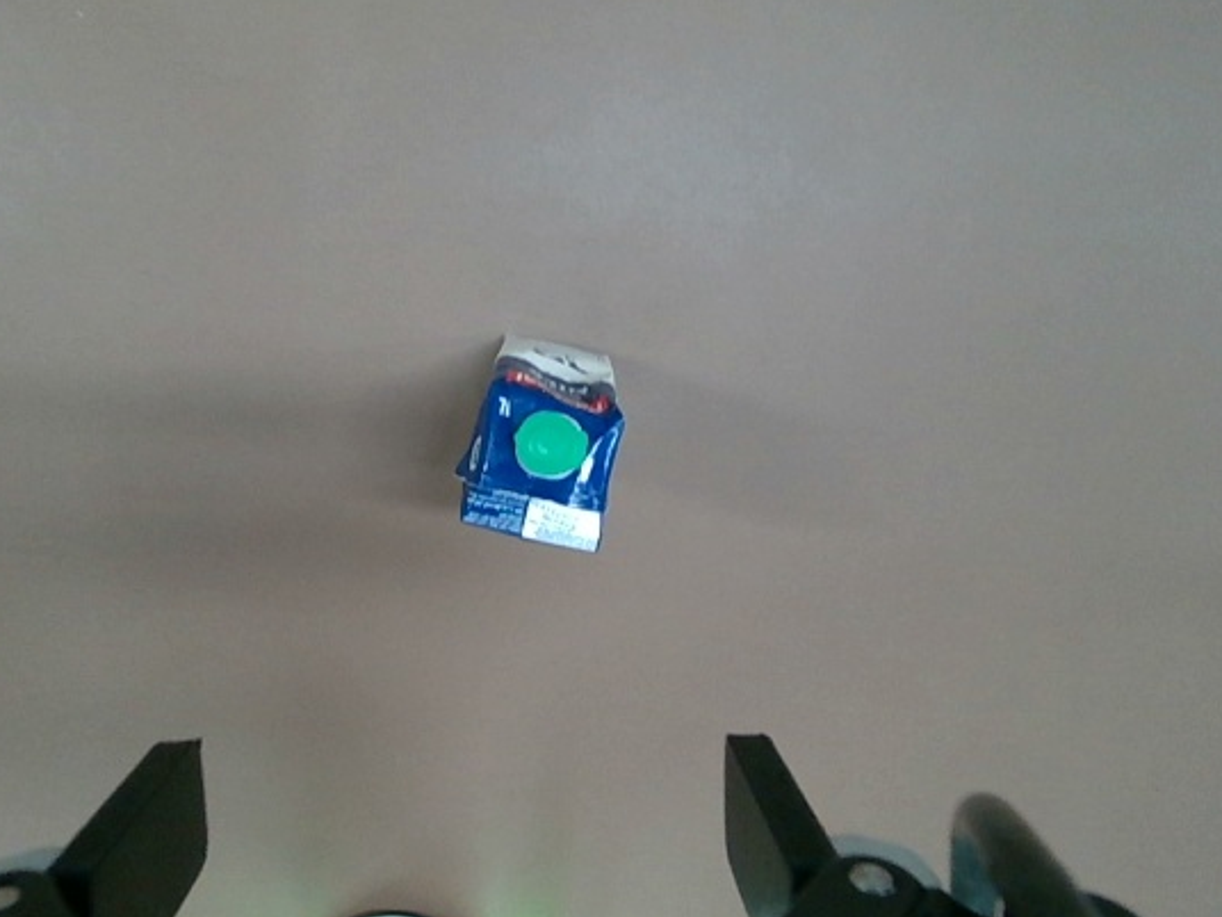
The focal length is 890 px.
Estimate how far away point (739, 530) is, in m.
0.647
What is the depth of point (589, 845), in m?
0.697
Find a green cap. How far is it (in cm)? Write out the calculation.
Position in the image: (550, 439)
Opposite edges: (516, 444), (587, 444)
Size in the image = 587 - 516 = 71 px
True size ~ 3.4 cm
Distance = focal length * true size / size in the image = 890 * 3.4 / 71 = 42.6 cm
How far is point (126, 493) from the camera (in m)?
0.643
